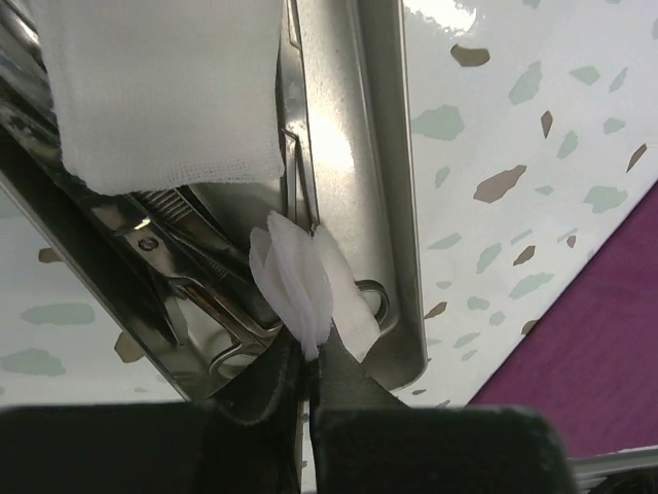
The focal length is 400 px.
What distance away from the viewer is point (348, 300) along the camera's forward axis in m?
0.149

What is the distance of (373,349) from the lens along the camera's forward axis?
18.7 cm

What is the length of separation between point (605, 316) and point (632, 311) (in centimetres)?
2.2

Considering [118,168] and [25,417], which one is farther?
[118,168]

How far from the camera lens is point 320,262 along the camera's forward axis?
129 mm

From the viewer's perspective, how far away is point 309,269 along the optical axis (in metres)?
0.126

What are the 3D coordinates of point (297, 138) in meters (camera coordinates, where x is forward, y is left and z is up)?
(0.119, 0.011, 0.033)

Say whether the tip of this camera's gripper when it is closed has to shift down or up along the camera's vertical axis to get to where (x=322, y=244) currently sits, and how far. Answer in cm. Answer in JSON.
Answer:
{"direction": "up", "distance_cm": 2.6}

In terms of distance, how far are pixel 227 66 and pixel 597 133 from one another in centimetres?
14.3

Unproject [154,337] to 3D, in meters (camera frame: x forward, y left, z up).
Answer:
(0.149, 0.067, -0.032)

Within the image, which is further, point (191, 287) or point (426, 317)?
point (426, 317)

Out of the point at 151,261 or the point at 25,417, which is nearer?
the point at 25,417

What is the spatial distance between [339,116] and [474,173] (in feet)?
0.194

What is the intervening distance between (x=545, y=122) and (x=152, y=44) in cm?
13.0

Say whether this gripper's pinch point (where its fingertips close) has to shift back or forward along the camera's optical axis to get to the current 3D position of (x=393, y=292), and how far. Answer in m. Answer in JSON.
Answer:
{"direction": "forward", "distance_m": 0.025}

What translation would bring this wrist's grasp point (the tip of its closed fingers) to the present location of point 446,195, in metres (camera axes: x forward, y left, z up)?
(0.003, -0.050, 0.045)

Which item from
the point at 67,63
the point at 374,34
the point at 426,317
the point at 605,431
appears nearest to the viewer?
the point at 67,63

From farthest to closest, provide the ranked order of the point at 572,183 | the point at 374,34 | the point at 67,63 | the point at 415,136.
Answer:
the point at 572,183 > the point at 415,136 > the point at 374,34 > the point at 67,63

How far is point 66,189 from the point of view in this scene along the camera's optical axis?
109 mm

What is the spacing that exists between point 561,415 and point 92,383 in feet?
1.074

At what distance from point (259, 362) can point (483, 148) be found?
0.106 meters

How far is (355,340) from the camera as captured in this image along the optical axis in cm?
15.5

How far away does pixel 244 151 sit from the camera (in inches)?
3.62

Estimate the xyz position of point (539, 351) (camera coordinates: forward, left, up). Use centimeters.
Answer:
(24.2, -12.4, -6.2)

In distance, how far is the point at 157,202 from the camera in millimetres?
118

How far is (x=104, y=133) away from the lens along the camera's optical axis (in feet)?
0.259

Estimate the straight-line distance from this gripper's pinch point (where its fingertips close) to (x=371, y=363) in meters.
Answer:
0.055
